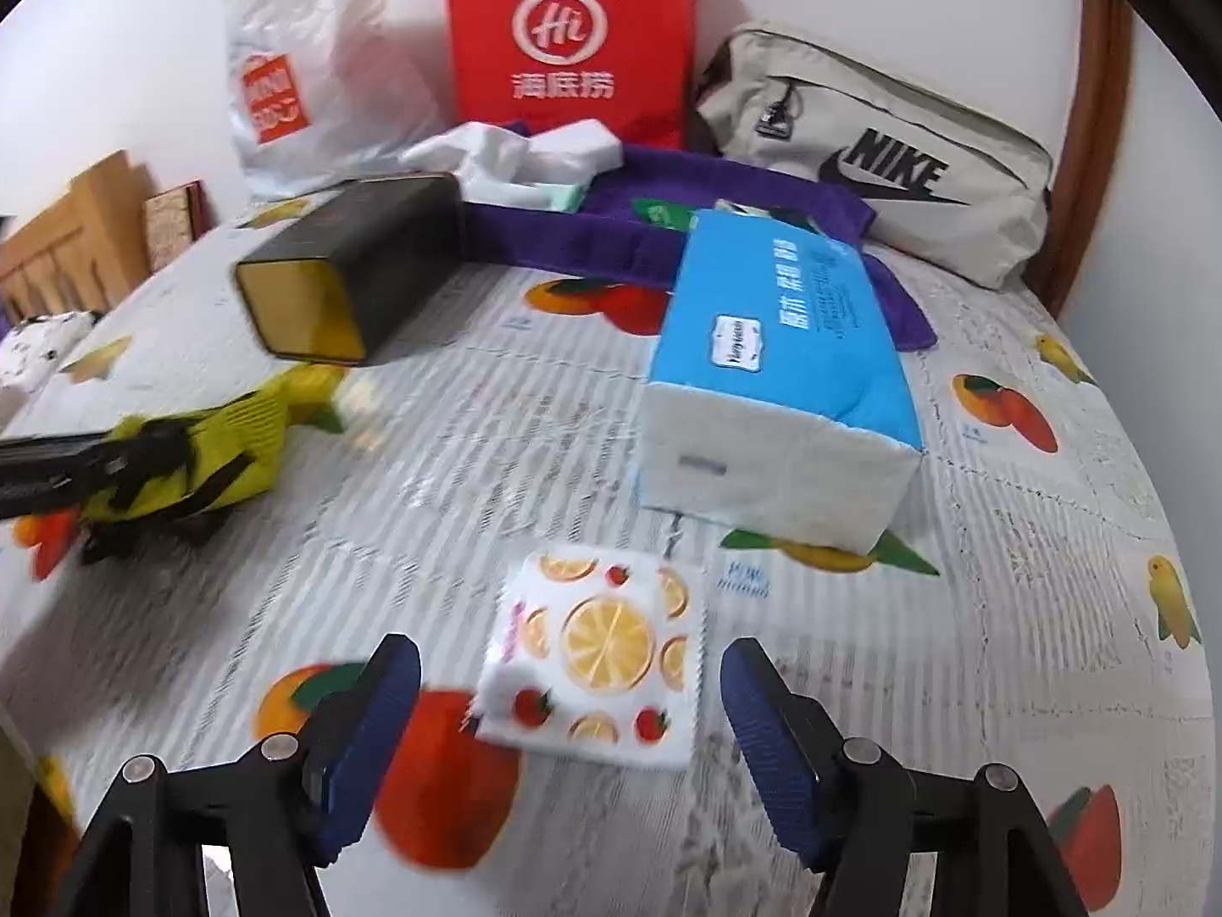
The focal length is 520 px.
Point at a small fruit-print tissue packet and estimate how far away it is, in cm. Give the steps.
Pixel: (595, 641)
Edge pixels: (490, 637), (700, 669)
Size in pixels = √((700 − 490)² + (669 − 637)²) = 212 px
True size ≈ 6.3 cm
Depth = focal length × true size / size in pixels = 520 × 6.3 / 212 = 15.5 cm
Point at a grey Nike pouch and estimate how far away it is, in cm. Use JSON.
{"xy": [952, 182], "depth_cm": 28.9}
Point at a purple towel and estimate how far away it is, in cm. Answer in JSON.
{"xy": [604, 243], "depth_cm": 26.6}
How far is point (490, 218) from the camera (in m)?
0.28
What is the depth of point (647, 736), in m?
0.13
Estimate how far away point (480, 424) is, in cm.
20.8
